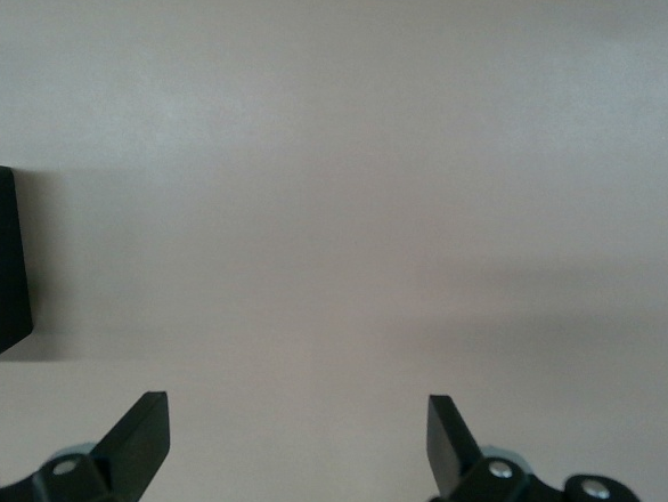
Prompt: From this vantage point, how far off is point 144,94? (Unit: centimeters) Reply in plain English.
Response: Seen from the camera, point 144,94 lies at a depth of 52.1 cm.

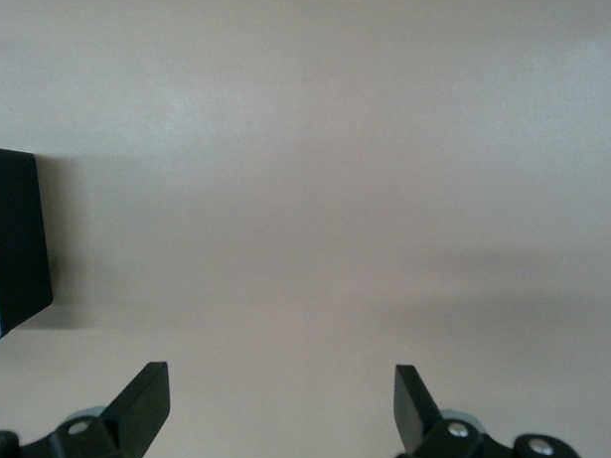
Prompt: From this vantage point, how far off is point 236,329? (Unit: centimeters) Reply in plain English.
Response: Seen from the camera, point 236,329 lies at a depth of 55.4 cm.

